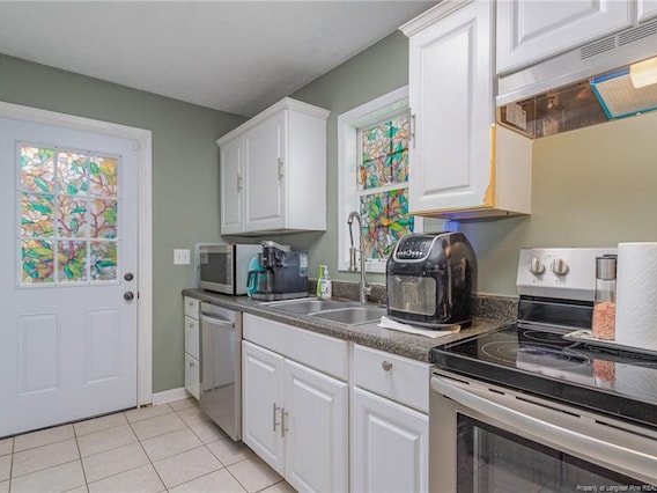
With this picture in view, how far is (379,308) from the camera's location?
1.94 metres

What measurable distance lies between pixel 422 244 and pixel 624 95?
2.52 feet

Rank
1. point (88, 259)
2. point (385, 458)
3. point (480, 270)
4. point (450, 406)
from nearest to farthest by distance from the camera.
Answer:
point (450, 406) < point (385, 458) < point (480, 270) < point (88, 259)

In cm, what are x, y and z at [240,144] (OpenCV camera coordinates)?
(-67, -77, 274)

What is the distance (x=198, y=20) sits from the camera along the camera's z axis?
6.24 ft

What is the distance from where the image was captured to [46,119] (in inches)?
94.3

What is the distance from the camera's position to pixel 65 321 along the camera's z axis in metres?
2.45

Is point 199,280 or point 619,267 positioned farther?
point 199,280

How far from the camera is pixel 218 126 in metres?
3.12

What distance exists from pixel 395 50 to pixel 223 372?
6.84ft

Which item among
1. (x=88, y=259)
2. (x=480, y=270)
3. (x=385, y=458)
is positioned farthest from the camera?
(x=88, y=259)

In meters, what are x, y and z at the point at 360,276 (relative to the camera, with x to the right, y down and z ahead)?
(0.19, 0.18, 2.17)

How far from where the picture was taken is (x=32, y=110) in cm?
235

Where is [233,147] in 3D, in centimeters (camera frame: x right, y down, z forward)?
(-75, -78, 285)

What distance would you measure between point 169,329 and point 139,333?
0.21 metres

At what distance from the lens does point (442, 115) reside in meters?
1.43

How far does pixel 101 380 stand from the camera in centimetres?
257

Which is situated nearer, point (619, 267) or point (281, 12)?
point (619, 267)

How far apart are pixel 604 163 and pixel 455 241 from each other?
1.88ft

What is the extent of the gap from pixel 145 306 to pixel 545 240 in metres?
2.63

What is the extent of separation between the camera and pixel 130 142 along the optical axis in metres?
2.71

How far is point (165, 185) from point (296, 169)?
119 centimetres

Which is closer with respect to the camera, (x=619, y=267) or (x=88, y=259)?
(x=619, y=267)
